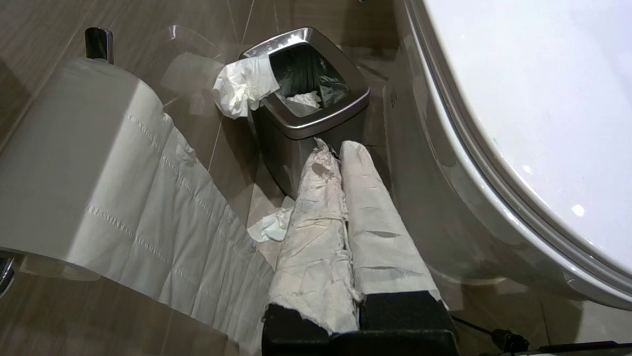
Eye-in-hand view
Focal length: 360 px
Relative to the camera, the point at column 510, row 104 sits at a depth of 38 centimeters.
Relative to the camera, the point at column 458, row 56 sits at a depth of 41 centimeters.
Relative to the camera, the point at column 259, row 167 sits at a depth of 86 centimeters.
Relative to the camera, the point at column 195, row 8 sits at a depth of 46 centimeters.
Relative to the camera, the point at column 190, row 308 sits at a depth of 26 centimeters.
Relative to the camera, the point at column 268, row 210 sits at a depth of 81 centimeters.
